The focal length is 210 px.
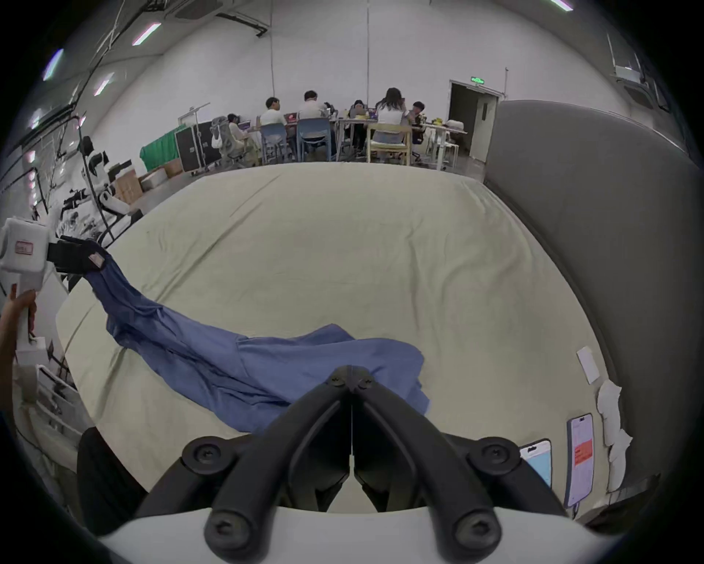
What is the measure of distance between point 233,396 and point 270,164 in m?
4.353

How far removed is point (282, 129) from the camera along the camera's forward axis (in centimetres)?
263.0

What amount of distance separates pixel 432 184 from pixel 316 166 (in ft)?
2.068

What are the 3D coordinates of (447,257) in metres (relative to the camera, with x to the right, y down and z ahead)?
(0.220, -0.058, 0.445)

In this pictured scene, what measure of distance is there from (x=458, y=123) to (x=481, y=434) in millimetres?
3347

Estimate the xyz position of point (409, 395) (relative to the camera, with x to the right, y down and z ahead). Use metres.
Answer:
(0.056, 0.111, 0.183)

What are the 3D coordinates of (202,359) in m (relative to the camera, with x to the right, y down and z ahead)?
(-0.213, 0.110, 0.237)

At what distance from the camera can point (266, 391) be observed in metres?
0.197

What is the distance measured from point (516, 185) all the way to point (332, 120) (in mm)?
2923

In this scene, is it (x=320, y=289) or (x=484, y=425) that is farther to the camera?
(x=320, y=289)

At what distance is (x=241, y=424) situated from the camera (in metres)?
0.194

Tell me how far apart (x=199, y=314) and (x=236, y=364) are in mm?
177

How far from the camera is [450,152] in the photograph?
3952 millimetres

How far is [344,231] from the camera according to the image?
0.518 meters

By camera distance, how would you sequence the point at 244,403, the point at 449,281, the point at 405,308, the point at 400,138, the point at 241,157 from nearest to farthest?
the point at 244,403 < the point at 405,308 < the point at 449,281 < the point at 400,138 < the point at 241,157

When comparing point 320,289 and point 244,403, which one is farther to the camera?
point 320,289

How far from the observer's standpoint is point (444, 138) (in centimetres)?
227.5

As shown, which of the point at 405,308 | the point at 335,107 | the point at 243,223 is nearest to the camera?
the point at 405,308

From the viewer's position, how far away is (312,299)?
0.360 metres

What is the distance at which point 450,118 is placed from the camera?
450.4cm

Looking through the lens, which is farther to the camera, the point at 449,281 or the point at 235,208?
the point at 235,208

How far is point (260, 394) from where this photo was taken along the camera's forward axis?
0.200m

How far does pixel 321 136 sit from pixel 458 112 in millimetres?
5002
